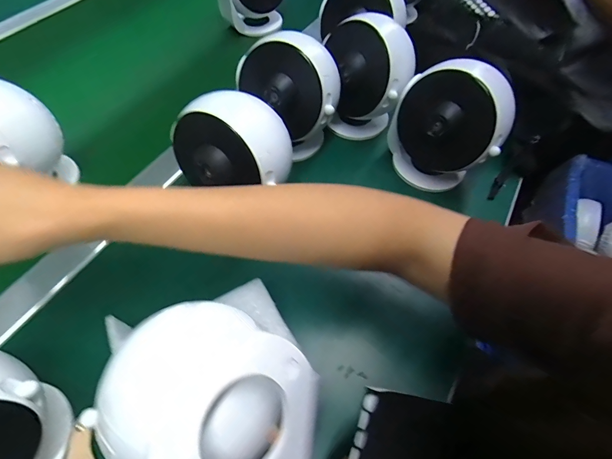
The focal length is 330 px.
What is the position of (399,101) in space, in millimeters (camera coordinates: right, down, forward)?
(100, -136, 354)

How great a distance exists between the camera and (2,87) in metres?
0.307

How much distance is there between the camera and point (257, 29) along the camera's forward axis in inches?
22.66

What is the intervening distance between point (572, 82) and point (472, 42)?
45.2cm

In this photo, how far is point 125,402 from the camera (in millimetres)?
172

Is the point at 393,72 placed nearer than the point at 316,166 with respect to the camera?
Yes

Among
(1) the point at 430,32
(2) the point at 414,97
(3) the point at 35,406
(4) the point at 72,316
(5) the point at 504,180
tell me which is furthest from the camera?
(1) the point at 430,32

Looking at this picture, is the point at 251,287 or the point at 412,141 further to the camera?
the point at 412,141

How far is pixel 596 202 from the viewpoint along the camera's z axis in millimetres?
677

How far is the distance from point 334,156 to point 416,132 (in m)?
0.114

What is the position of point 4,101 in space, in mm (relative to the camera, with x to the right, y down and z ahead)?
(-271, -115, 300)

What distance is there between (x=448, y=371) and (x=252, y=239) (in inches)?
8.93

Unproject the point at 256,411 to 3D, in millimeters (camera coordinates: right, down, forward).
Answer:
(-26, 98, 179)

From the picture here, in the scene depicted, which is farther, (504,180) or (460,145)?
(504,180)

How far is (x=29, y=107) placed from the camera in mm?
317

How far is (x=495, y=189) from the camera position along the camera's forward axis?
391 mm

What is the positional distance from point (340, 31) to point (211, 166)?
0.712 feet

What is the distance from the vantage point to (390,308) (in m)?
0.337

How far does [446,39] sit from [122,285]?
50.0 centimetres

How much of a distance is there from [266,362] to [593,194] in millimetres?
801

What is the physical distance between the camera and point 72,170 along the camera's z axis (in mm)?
392

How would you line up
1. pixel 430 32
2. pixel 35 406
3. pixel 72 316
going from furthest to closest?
pixel 430 32, pixel 72 316, pixel 35 406

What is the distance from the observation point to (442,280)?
0.209 metres
